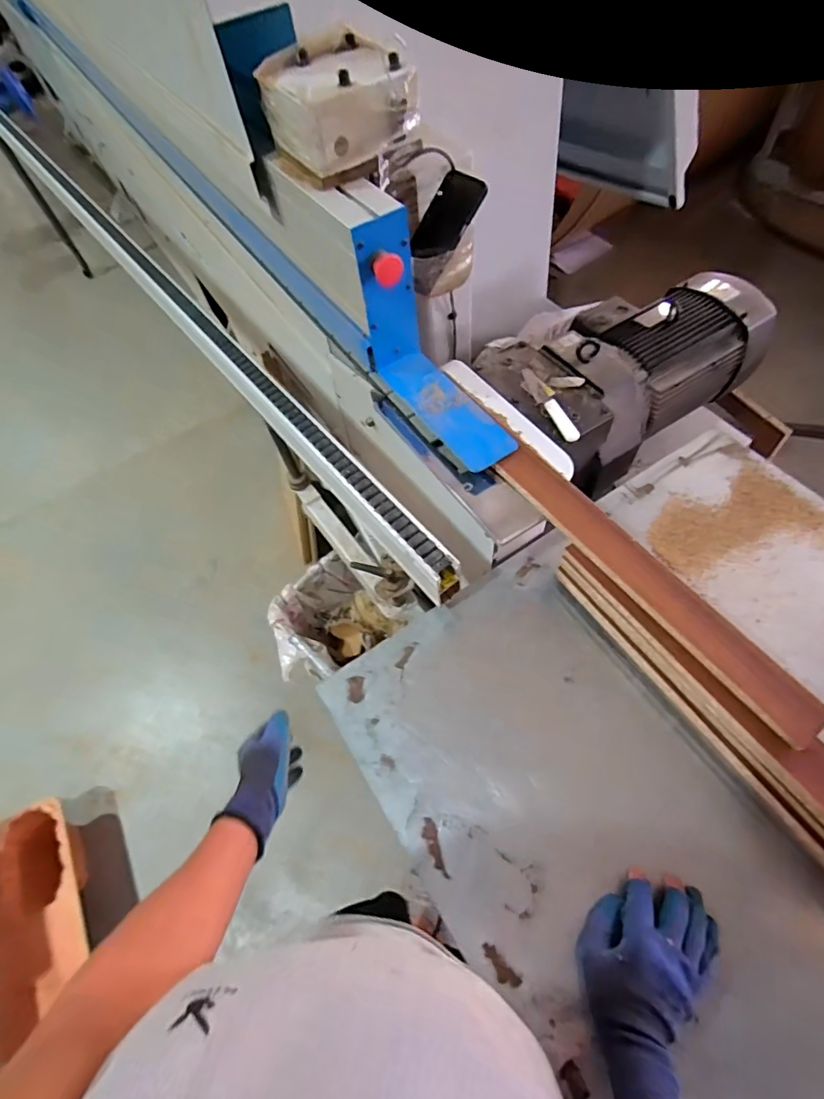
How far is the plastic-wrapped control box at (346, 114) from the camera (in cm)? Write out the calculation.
Opposite edges: (270, 132), (416, 73)
True size ~ 21.1 cm
Size in the image = sqrt((416 - 270)**2 + (132 - 73)**2) = 157 px
Focal length ~ 500 px
Depth = focal length * true size / size in the image = 500 * 21.1 / 157 = 67.2 cm
